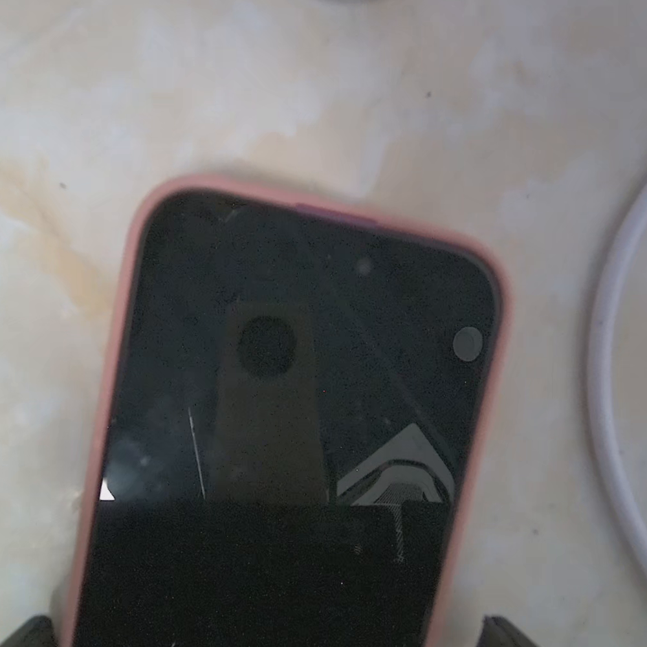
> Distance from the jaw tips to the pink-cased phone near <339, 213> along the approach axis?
29 mm
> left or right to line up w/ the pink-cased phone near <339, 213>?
right
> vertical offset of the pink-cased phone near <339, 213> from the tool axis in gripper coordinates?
up: 76 mm
